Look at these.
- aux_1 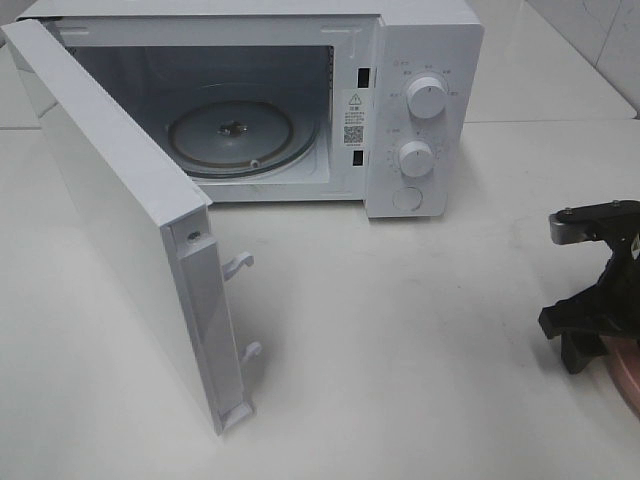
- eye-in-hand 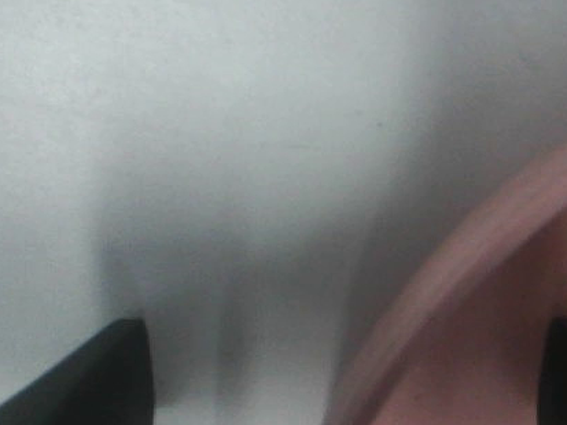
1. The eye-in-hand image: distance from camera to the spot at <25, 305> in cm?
About 11.7 centimetres.
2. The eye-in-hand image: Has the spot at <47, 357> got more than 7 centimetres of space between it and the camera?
Yes.
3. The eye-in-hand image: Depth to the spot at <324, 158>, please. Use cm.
About 11.0 centimetres.
